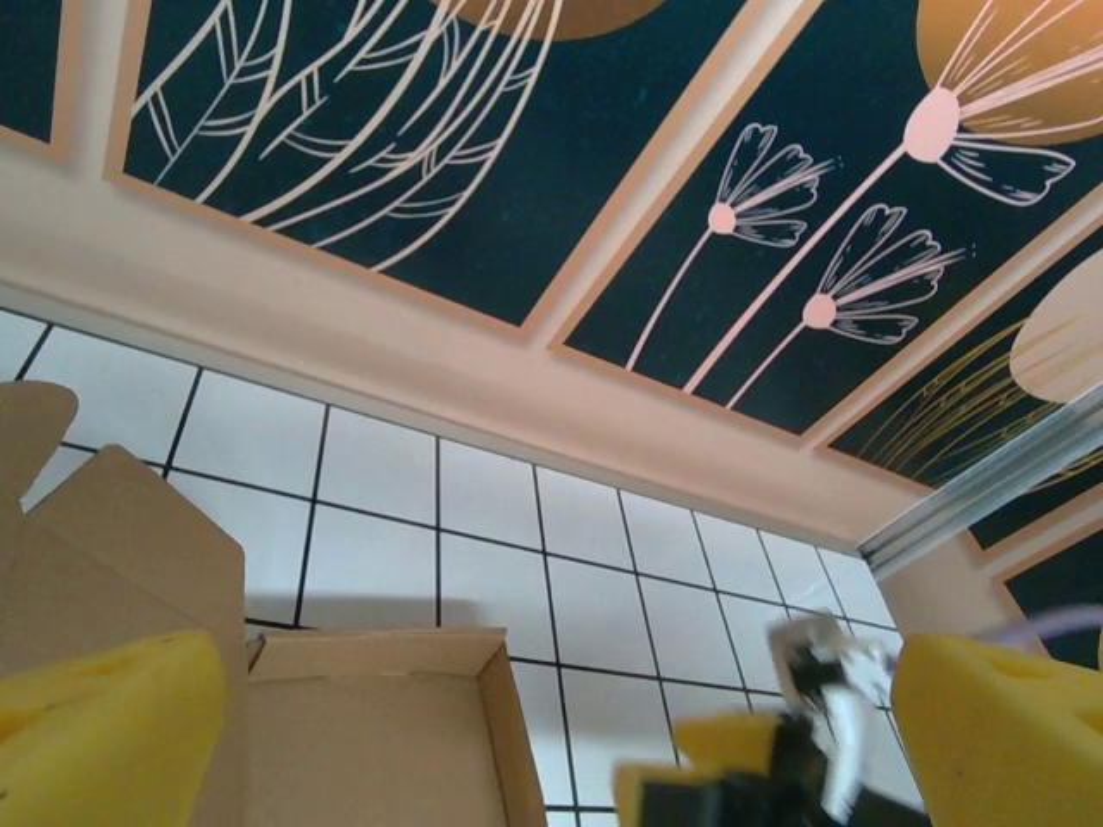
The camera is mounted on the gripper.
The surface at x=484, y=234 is 178 mm above the table.
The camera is 428 mm above the table.
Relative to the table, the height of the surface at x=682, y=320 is 180 mm.
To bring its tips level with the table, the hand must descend 351 mm.
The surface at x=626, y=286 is 188 mm above the table.
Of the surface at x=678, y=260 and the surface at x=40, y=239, the surface at x=678, y=260 is higher.
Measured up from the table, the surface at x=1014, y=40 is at 472 mm.
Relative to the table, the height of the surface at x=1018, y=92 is 454 mm.
